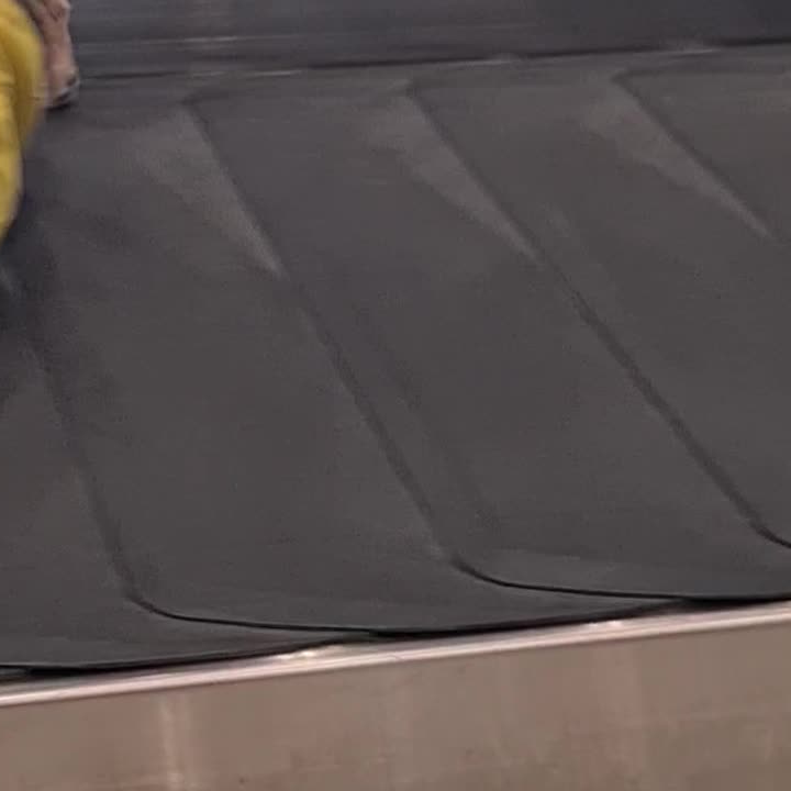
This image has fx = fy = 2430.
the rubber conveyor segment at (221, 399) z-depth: 2.90 m
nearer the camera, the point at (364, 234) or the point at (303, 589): the point at (303, 589)
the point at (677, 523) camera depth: 2.77 m
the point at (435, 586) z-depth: 2.68 m
